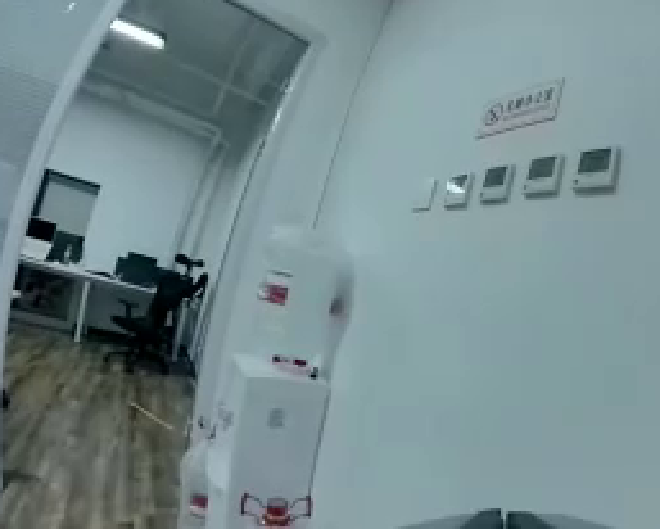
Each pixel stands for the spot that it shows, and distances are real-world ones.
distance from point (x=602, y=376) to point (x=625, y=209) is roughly 29.8 cm
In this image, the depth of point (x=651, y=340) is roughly 42.6 cm.
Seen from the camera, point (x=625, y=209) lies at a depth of 53.0 cm.
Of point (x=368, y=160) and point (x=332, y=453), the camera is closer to point (x=332, y=453).
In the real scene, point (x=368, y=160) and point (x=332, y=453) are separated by 108.0 cm, point to point.
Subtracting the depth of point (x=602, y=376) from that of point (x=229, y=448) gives 72.2 cm.
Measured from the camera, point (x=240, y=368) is 127.0 cm away.
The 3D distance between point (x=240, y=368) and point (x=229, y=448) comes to 24.9 cm.
